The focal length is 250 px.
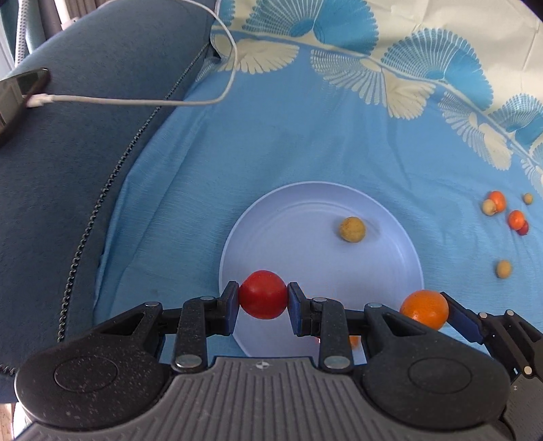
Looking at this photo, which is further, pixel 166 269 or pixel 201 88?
pixel 201 88

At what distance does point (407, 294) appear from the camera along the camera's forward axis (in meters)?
0.219

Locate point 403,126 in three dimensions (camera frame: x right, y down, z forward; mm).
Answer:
(230, -166, 349)

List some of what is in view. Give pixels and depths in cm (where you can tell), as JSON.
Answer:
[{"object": "white cable", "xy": [136, 101]}, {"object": "red tomato", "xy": [262, 294], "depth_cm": 13.4}, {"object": "phone", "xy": [20, 92]}, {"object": "dark blue cushion", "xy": [68, 176], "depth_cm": 15.6}, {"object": "yellow-brown fruit", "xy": [352, 229], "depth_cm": 23.9}, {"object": "pale blue plate", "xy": [299, 210], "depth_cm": 25.0}]

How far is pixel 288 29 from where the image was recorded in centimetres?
38.4

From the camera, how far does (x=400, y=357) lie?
0.056m

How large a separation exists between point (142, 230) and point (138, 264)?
0.121 feet

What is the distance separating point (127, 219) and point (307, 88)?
330mm

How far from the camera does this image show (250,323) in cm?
19.9

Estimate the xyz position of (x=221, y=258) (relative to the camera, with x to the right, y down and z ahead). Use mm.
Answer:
(-40, 29, 229)

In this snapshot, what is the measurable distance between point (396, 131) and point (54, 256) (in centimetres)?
45.7

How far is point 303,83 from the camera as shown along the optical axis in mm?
370

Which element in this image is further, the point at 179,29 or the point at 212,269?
the point at 179,29

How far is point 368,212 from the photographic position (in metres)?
0.254

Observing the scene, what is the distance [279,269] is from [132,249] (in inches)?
5.75

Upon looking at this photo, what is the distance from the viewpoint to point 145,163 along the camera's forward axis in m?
0.264

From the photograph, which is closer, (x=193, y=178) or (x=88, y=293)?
(x=88, y=293)

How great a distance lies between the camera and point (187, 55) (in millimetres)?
300
